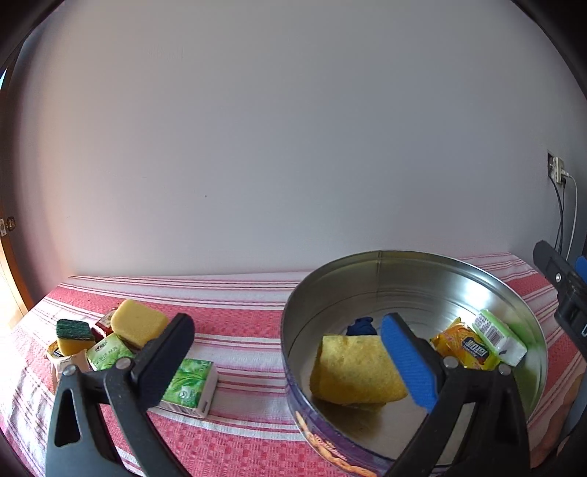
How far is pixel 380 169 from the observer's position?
29.6 cm

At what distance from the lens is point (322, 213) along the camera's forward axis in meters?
0.325

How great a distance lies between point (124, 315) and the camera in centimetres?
19.5

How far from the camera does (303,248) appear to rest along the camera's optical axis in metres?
0.349

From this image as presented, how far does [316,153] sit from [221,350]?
0.272 m

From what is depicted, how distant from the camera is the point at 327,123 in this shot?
27.1 centimetres

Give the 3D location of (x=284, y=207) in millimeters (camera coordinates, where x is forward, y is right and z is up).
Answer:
(323, -7, 64)

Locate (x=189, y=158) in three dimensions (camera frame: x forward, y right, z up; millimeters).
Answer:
(293, -149, 141)

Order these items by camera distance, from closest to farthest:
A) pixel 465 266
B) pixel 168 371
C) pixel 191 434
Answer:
pixel 168 371 → pixel 191 434 → pixel 465 266

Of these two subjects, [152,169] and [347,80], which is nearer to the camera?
[347,80]

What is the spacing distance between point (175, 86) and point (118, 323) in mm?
338

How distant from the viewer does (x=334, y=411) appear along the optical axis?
13.8cm

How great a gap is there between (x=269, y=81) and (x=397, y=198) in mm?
257

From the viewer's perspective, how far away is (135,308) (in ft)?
0.677

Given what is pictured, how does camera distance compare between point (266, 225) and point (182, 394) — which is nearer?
point (182, 394)

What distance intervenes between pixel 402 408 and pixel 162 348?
175 mm

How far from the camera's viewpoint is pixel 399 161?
0.290m

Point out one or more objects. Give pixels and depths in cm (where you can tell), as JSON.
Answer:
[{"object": "round metal tin", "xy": [422, 268], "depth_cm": 24.9}, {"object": "green tissue pack", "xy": [191, 383], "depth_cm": 14.3}, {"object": "yellow snack packet", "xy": [466, 349], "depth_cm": 14.2}, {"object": "green-topped sponge", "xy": [73, 336]}, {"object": "yellow cloth", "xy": [354, 371], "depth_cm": 12.5}, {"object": "yellow sponge", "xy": [138, 323], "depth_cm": 19.3}]
